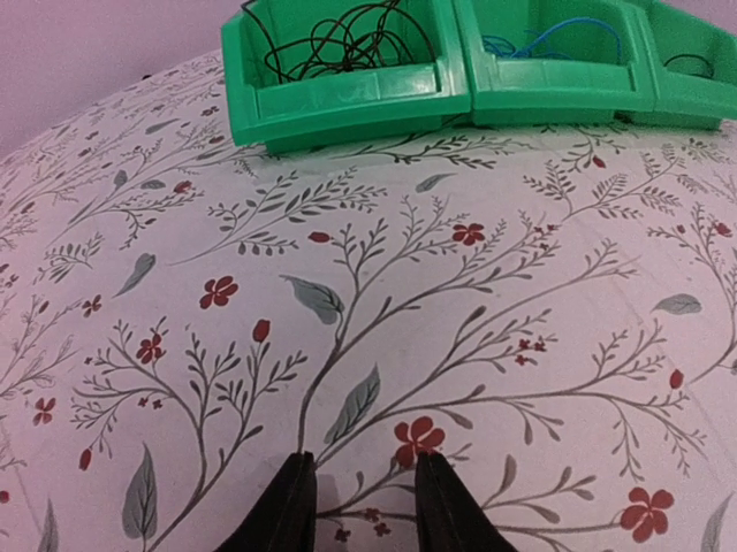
1. I'm checking: the spot at (511, 168) further than 100 millimeters from the camera? Yes or no?
Yes.
2. Where in the image can you see a green bin?
(347, 109)
3. floral table visible? Yes or no?
Yes.
